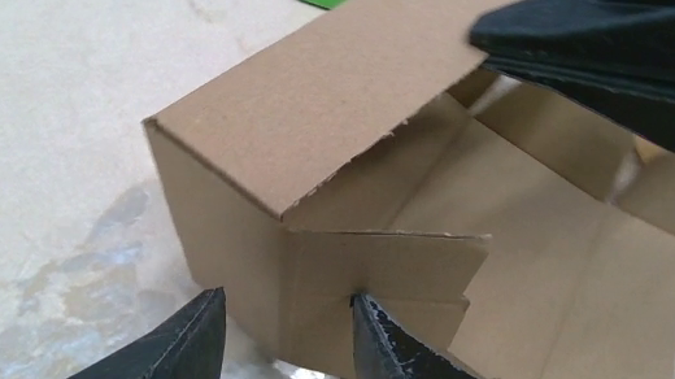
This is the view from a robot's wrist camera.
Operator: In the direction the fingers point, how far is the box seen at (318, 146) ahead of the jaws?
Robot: approx. 22 mm
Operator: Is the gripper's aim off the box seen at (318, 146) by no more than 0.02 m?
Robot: no
